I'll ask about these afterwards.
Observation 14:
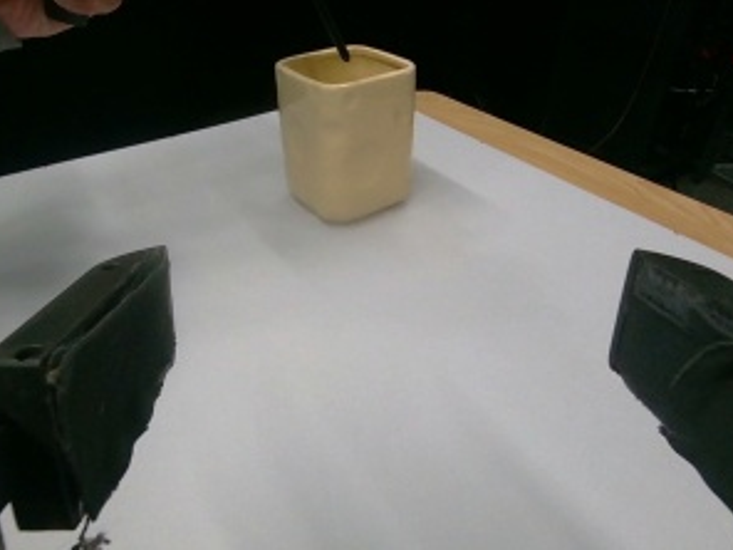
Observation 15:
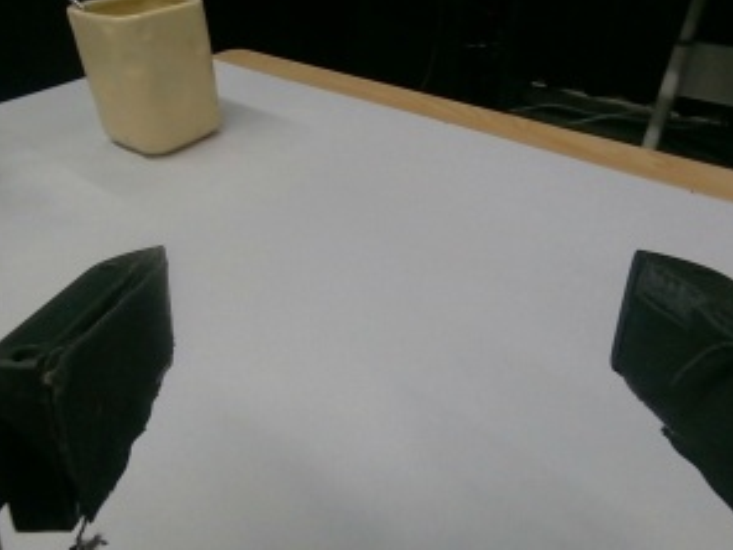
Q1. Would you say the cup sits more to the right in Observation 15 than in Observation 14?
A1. no

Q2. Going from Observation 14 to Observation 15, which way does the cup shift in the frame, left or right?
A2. left

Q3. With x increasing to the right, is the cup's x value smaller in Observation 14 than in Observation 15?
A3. no

